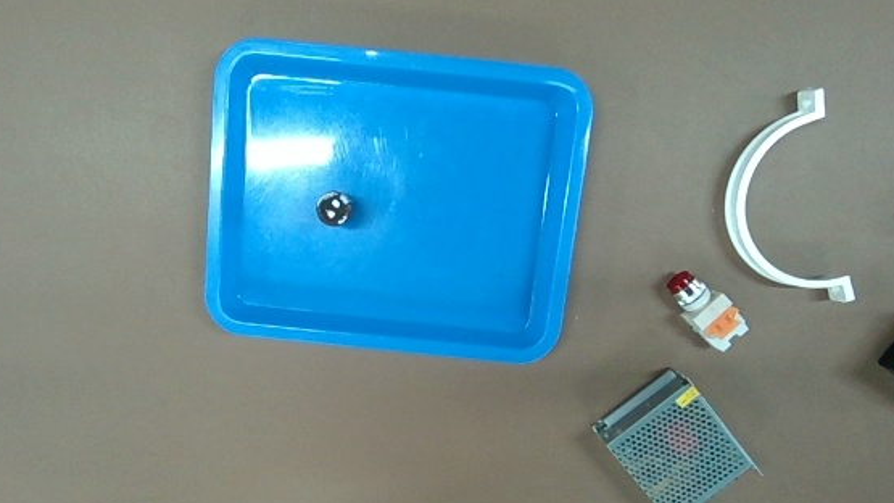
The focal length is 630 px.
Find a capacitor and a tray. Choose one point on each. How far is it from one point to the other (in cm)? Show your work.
Capacitor: pixel (335, 207), depth ≈ 54.6 cm
Tray: pixel (543, 294), depth ≈ 58.5 cm
Gap in the image plane ≈ 20.5 cm
Depth gap = 58.5 - 54.6 = 3.9 cm
Straight-line distance = sqrt(gap in the image plane^2 + depth gap^2) = sqrt(20.5^2 + 3.9^2) = 20.9 cm
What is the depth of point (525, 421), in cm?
63.1
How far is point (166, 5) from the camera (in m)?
0.559
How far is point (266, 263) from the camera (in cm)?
60.3
